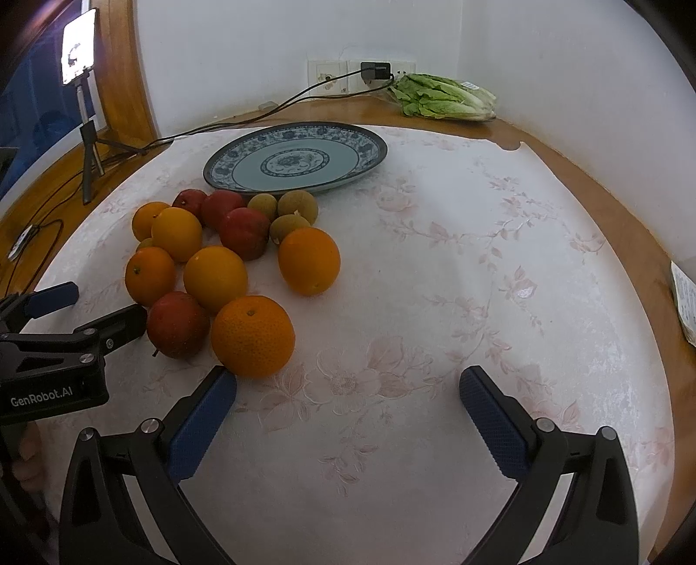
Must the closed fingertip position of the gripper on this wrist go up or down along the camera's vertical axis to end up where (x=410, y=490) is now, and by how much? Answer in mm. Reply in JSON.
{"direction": "down", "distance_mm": 43}

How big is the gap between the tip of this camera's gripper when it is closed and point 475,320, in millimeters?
71

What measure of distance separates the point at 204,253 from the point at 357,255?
89 millimetres

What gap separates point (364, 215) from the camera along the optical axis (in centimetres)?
18.9

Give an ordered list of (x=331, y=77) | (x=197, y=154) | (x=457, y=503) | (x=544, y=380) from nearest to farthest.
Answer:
(x=457, y=503) < (x=544, y=380) < (x=197, y=154) < (x=331, y=77)

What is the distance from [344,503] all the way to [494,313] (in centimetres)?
12.3

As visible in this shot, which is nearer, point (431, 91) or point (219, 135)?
point (219, 135)

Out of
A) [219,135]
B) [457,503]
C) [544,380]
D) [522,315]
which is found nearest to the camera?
[457,503]

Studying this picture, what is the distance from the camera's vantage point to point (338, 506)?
0.264 feet

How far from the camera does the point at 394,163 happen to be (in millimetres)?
245

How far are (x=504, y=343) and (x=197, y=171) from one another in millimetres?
329

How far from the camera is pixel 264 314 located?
0.333ft

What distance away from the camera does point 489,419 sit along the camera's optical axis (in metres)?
0.08

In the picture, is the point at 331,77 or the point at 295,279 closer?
the point at 295,279

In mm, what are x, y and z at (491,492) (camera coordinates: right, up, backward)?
(61, -86, -79)

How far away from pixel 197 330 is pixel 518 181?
0.32 metres

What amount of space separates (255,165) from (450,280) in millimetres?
211

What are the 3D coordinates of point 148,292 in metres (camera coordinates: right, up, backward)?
(-0.111, 0.000, -0.120)

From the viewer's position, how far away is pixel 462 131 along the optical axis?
0.35 metres

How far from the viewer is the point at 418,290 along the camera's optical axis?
146 millimetres

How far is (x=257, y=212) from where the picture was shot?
15.0cm

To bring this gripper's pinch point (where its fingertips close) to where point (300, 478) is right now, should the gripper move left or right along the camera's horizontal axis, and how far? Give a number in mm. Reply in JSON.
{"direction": "left", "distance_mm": 20}

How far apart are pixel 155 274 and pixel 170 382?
0.06 metres

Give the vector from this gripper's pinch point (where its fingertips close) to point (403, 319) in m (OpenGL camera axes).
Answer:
(0.027, 0.023, -0.006)

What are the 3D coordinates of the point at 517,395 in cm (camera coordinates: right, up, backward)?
(8.3, -5.1, -10.6)

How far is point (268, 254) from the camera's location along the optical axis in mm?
162
